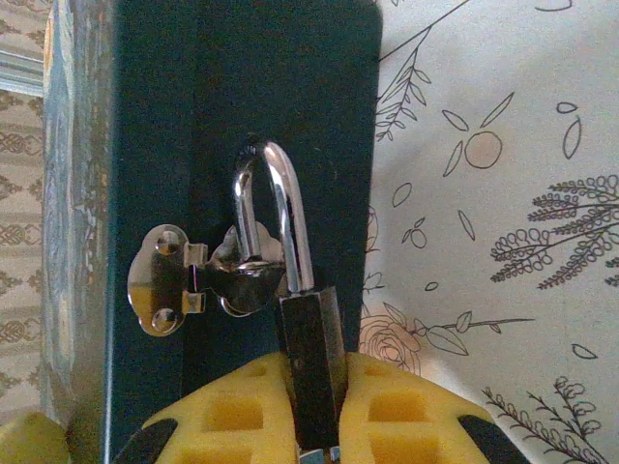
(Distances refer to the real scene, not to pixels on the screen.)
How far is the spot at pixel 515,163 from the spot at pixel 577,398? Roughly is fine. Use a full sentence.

The 3D distance between the spot at pixel 515,163 and the spot at pixel 577,398 comes to 51 millimetres.

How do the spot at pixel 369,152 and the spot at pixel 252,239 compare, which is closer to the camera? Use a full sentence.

Comparing the spot at pixel 369,152 and the spot at pixel 252,239, the smaller distance from the camera belongs to the spot at pixel 252,239.

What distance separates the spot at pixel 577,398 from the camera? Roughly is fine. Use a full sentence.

The depth of the spot at pixel 577,398 is 76 millimetres.

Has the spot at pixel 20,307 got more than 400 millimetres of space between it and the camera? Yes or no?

yes

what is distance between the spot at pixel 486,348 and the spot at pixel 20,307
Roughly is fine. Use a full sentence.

The distance separating the spot at pixel 486,348 and the spot at pixel 20,307 is roughly 665 millimetres.

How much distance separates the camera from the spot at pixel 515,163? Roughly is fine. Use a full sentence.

Measured from the camera, the spot at pixel 515,163 is 86 millimetres away.

